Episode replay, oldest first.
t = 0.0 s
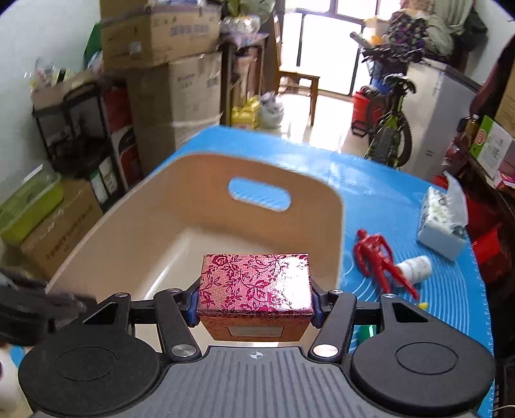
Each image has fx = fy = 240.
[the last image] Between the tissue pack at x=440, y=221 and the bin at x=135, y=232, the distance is 447 mm.
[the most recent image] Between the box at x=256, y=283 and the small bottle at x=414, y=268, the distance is 272 mm.
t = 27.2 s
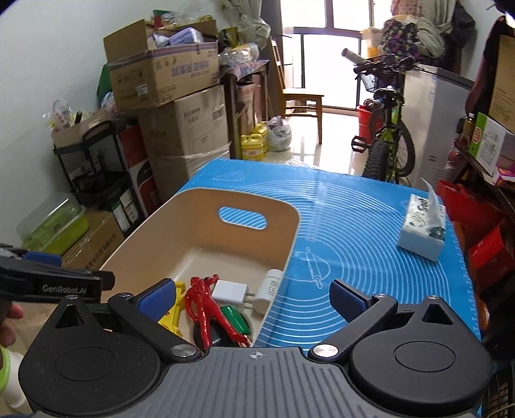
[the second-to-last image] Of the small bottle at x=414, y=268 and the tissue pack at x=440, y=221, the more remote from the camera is the tissue pack.
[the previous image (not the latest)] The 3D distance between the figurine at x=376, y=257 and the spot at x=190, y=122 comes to 917 mm.
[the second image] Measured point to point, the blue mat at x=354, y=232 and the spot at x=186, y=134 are 804 mm apart.
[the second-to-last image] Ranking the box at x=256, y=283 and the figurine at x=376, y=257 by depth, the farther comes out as the figurine.
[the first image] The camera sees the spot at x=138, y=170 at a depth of 1092 mm.
